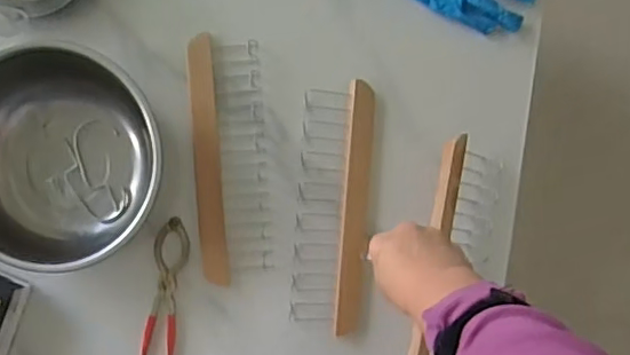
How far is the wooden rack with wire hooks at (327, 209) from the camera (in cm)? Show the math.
Edges: (356, 78), (336, 336)
Actual size ≈ 27.5 cm
Apparent size = √((356 − 336)² + (336 − 78)²) = 259 px
Focal length ≈ 660 px
Depth = focal length × actual size ÷ apparent size = 660 × 27.5 ÷ 259 = 70.1 cm
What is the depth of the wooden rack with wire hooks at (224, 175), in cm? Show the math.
Edges: (209, 34), (226, 286)
Actual size ≈ 27.4 cm
Apparent size = √((226 − 209)² + (286 − 34)²) = 253 px
Depth = focal length × actual size ÷ apparent size = 660 × 27.4 ÷ 253 = 71.5 cm
